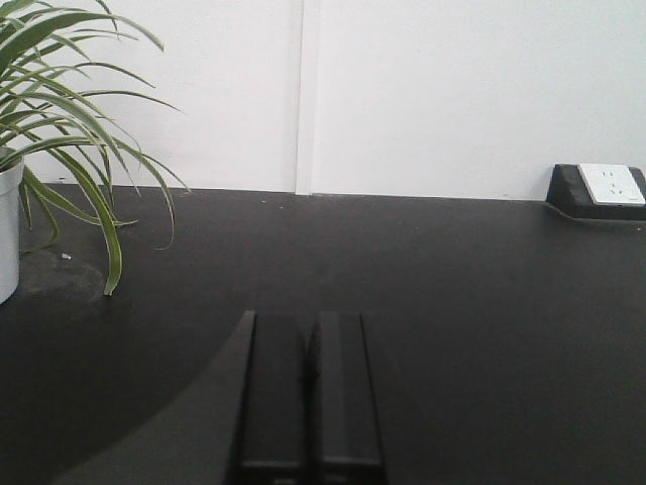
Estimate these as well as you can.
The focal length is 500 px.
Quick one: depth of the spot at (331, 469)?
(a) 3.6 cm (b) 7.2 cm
b
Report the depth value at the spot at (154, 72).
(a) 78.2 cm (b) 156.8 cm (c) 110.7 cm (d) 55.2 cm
a
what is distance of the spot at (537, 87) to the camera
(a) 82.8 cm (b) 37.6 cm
a
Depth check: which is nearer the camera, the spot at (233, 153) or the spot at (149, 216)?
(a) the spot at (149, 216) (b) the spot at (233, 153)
a
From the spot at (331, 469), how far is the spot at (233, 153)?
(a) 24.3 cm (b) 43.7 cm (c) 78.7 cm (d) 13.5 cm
c
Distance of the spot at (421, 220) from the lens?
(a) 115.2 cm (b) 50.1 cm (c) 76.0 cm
c
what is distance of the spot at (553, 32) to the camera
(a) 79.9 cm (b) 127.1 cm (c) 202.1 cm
a
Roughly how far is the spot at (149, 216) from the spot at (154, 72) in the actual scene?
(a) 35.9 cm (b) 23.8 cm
b
